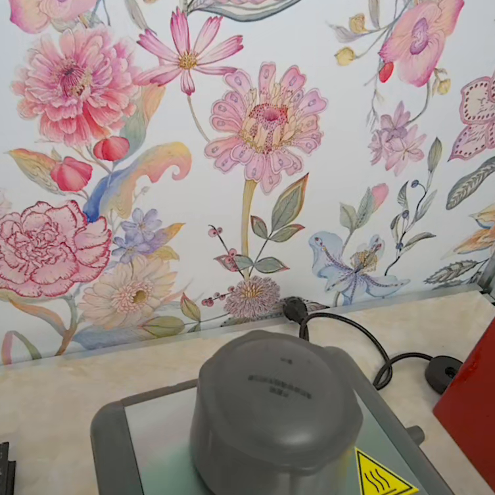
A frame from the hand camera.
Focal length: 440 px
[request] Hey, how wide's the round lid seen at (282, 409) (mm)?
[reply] 72 millimeters
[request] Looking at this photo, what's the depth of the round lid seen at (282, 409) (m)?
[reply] Depth: 0.19 meters.
